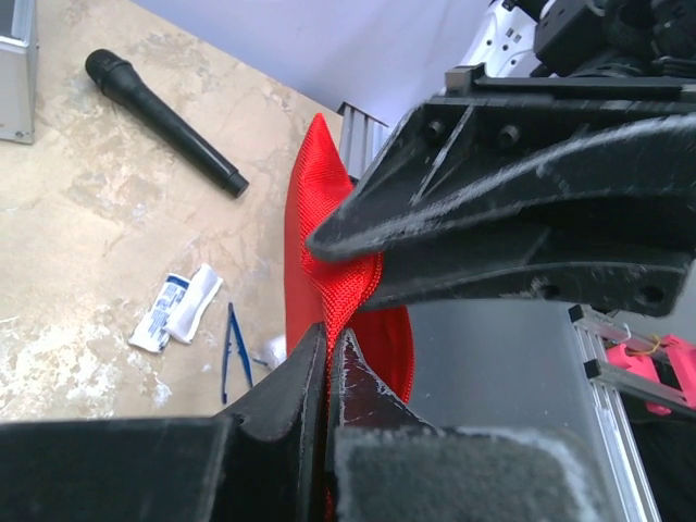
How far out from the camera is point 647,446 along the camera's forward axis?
0.79 metres

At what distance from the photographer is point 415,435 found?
0.03 m

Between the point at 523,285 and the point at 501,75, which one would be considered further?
the point at 501,75

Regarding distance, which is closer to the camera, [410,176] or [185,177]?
[410,176]

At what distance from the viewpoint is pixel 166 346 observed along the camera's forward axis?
1.327 feet

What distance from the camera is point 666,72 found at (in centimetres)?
17.8

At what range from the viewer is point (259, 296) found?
1.599ft

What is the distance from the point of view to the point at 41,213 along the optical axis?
0.41 m

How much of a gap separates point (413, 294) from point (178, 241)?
39.1cm

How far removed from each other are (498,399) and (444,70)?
1.792ft

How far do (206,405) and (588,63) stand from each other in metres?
0.39

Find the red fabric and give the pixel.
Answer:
(314,219)

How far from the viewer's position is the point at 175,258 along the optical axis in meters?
0.46

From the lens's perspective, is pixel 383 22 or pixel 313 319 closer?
pixel 313 319

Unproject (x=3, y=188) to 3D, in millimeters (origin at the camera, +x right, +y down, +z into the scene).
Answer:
(-336, -73, 401)

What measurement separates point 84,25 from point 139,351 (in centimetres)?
46.8

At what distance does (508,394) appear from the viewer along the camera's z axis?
0.61 meters

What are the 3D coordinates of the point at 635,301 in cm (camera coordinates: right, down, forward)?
(9.8, 1.3, 14.6)
